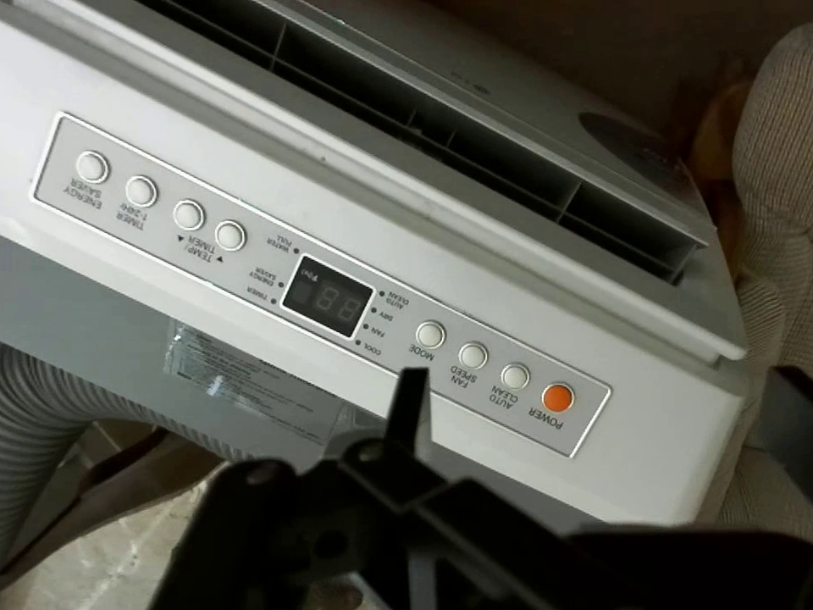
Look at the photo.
(1) Edge to edge, how wide is the display? Tell me briefly.
Solution: Looks like 4.0 cm.
(2) The orange power button at (557, 399) is how far from the display at (329, 296)? Tell me briefly.
Solution: About 13.3 cm apart.
